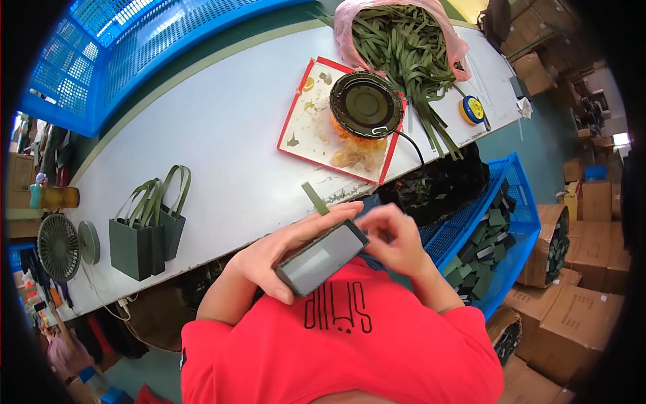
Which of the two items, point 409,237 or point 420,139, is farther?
point 420,139

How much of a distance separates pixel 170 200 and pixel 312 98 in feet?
1.08

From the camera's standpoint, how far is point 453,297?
28.8 centimetres

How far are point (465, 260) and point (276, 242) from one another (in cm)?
87.0

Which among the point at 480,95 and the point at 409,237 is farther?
the point at 480,95

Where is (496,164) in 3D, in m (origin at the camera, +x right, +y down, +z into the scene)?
(0.910, -0.200, 0.775)

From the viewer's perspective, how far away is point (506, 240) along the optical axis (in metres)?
0.81

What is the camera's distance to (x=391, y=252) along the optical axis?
252 millimetres

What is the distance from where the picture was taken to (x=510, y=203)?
2.844ft

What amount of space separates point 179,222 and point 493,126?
0.78 meters

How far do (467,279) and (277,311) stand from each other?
3.159 ft

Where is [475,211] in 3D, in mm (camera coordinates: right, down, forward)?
(641, 36, 689)

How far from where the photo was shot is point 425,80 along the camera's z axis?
35.8 centimetres

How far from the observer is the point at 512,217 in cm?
89.2

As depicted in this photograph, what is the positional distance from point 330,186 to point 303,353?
0.27 metres

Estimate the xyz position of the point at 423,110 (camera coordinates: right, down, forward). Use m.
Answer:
(0.211, -0.191, 0.362)

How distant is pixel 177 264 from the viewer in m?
0.33

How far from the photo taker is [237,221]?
0.34 meters

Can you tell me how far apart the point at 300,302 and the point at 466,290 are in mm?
947

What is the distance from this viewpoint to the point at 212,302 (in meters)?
0.27
